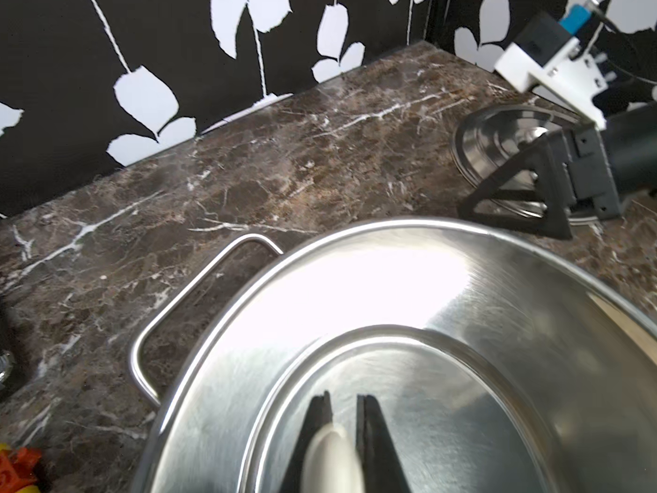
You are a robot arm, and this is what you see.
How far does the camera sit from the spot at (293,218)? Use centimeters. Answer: 42.5
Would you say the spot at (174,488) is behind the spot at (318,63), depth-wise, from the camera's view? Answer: no
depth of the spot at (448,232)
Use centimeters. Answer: 19.3
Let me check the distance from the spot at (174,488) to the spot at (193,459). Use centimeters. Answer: 1.7
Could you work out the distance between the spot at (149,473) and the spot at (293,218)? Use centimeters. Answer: 31.6
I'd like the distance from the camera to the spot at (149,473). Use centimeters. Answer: 13.5
